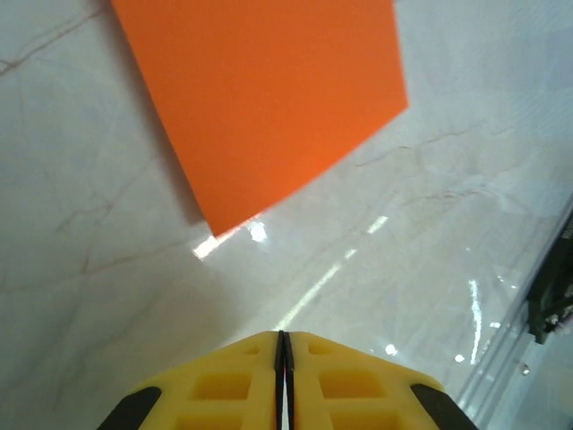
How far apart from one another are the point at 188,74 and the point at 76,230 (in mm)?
41

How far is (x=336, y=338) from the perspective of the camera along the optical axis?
0.13 meters

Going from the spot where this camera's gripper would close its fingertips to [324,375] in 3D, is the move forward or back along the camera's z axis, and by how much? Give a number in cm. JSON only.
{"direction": "back", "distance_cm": 2.5}

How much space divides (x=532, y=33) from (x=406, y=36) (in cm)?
12.9

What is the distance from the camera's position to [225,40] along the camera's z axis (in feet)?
0.27

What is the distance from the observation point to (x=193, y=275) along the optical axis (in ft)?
0.29

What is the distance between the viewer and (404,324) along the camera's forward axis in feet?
0.54

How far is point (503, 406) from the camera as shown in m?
0.31

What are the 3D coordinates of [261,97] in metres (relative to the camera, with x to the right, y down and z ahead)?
(-0.005, -0.031, 0.091)

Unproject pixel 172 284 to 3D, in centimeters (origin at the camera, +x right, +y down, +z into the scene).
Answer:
(-2.6, 1.7, 8.5)

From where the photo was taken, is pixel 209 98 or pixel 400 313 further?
pixel 400 313

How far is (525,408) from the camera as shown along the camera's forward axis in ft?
1.20

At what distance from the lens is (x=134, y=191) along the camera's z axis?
0.08 metres

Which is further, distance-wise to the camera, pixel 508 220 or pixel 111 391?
pixel 508 220

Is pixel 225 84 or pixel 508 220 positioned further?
pixel 508 220

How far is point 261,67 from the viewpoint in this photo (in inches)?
3.53

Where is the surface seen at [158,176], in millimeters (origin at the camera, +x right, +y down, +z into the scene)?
(-28, -9, 78)

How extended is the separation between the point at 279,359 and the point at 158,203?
0.04 m

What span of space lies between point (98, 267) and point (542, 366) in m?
0.47

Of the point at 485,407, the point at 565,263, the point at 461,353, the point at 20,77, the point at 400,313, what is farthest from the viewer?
the point at 565,263

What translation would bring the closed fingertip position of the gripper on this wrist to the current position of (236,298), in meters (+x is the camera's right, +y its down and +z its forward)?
(-0.013, -0.012, 0.006)

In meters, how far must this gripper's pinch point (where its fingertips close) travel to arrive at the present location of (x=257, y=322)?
0.01

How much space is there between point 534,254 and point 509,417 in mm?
164

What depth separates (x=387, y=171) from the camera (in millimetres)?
133

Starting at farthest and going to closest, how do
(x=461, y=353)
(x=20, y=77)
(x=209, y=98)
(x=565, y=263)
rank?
(x=565, y=263)
(x=461, y=353)
(x=209, y=98)
(x=20, y=77)

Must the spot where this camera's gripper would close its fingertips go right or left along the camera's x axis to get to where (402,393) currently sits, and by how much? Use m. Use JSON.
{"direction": "right", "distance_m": 0.020}

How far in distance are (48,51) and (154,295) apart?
0.05m
